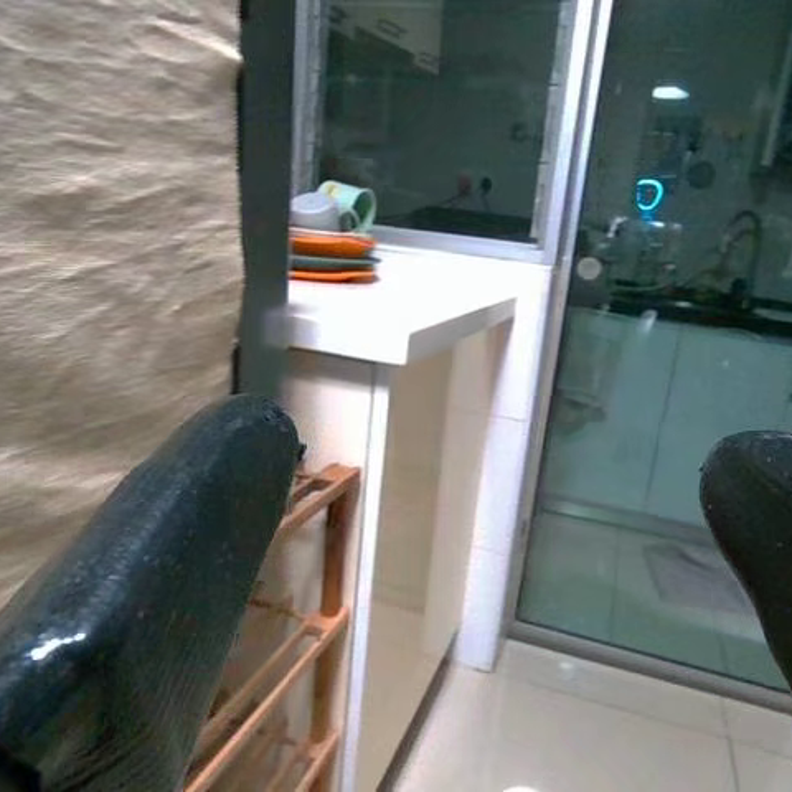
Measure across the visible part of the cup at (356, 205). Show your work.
Actual span: about 8.9 cm
Edges: (331, 180), (373, 222)
Span in pixels = sqrt((373 - 331)^2 + (222 - 180)^2) = 59 px
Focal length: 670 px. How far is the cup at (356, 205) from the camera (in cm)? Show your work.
Depth = focal length * actual span / span in pixels = 670 * 8.9 / 59 = 101.1 cm
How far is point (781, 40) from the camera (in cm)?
102.3
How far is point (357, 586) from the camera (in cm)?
76.3
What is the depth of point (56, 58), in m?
0.316
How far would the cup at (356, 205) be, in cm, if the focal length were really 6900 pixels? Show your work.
Depth = focal length * actual span / span in pixels = 6900 * 8.9 / 59 = 1040.8 cm
